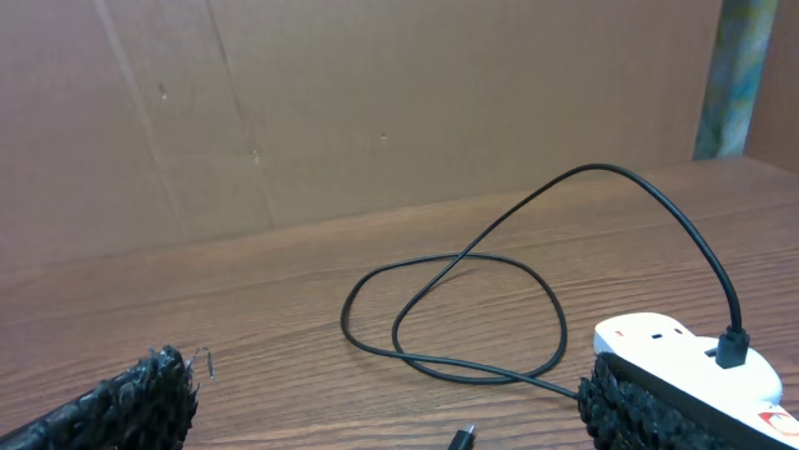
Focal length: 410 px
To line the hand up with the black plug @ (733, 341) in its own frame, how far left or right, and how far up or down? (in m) right by 0.125m, down by 0.030m
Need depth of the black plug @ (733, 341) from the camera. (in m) about 0.148m
